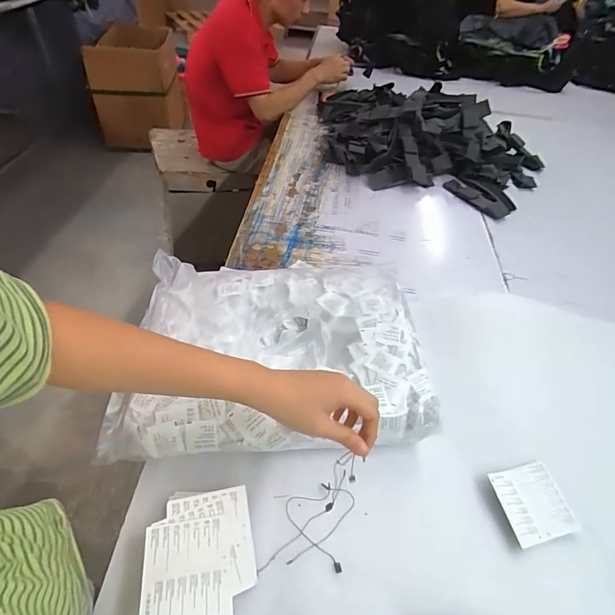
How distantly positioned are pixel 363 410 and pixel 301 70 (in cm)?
165.3

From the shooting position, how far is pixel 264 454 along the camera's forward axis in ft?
1.842

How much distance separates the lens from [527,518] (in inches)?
20.72

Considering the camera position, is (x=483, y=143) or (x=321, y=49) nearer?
(x=483, y=143)

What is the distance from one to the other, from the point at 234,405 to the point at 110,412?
17.9cm

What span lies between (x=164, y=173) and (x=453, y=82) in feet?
4.480

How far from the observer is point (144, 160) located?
2578mm

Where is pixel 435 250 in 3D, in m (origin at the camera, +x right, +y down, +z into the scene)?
(0.304, -0.136, 0.949)

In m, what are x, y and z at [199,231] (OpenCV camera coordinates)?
(-0.601, -0.424, 2.238)

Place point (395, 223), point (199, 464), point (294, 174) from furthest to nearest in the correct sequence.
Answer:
1. point (294, 174)
2. point (395, 223)
3. point (199, 464)

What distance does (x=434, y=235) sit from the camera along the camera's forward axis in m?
0.977

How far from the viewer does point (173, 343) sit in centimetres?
37.8

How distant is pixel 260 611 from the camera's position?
44.0 centimetres

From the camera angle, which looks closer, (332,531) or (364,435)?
(364,435)

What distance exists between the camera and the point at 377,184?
1.136m

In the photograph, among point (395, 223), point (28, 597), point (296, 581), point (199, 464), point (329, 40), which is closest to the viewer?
point (28, 597)

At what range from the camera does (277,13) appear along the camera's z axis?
1.355 m

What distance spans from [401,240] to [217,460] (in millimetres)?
652

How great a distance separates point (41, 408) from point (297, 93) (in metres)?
1.401

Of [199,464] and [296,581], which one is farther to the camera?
[199,464]

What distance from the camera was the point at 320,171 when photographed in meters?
1.175

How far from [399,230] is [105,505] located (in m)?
1.188

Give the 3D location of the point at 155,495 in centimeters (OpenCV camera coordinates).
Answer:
(-19.4, 24.1, 51.3)
